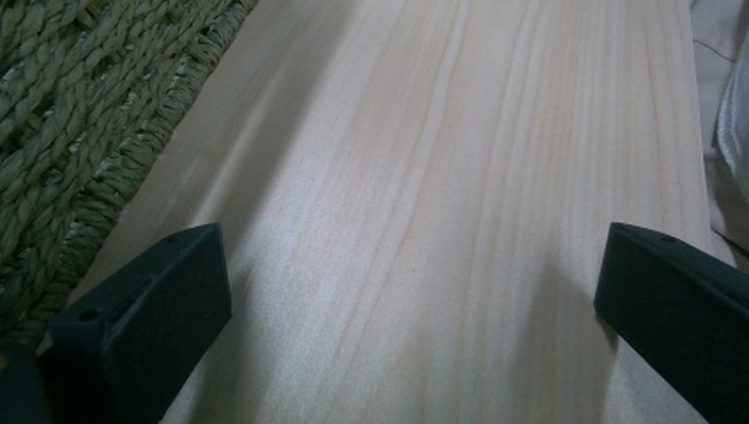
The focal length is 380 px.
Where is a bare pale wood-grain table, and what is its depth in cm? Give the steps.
Position in the image: (442, 177)
Edge pixels: (124, 212), (707, 212)
Apparent size = 707 − 124 = 583 px
Actual size ≈ 16.9 cm
Depth = focal length × actual size ÷ apparent size = 380 × 16.9 ÷ 583 = 11.0 cm
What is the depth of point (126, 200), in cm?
10.8
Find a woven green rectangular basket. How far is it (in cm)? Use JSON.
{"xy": [80, 113], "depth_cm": 8.8}
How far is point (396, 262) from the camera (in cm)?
10.3
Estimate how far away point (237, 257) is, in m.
0.103
